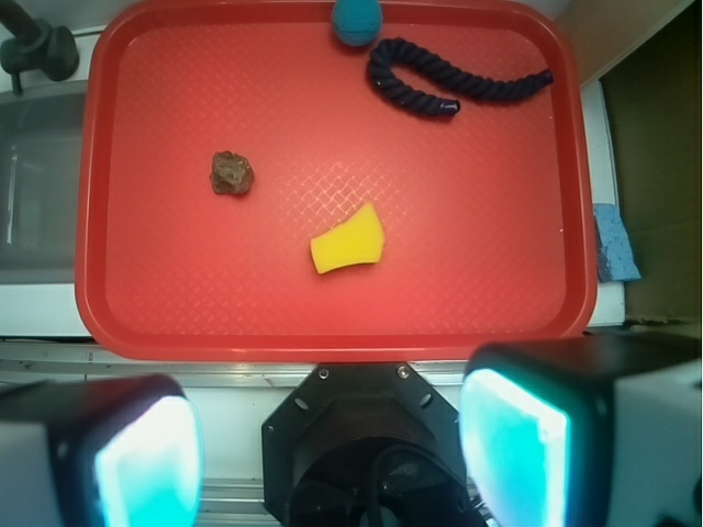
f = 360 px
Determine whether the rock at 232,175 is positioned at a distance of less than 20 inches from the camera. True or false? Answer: True.
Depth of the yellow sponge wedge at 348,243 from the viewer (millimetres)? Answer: Roughly 270 millimetres.
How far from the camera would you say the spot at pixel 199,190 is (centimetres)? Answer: Looks like 28.6 centimetres.
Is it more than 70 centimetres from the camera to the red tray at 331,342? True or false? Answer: False.
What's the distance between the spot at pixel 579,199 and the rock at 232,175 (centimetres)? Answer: That's roughly 27.7 centimetres.
